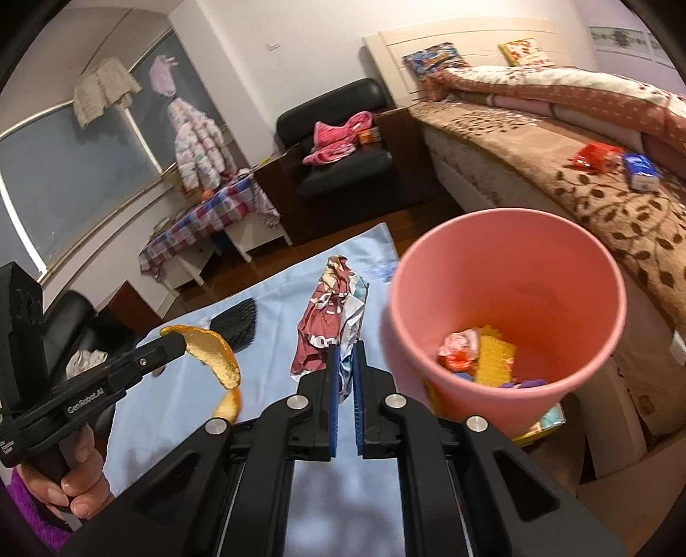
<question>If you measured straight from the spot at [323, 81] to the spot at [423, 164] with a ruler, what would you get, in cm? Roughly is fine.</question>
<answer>108 cm</answer>
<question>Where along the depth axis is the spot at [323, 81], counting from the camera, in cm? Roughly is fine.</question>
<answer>152 cm</answer>
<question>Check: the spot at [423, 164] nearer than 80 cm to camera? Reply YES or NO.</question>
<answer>NO</answer>
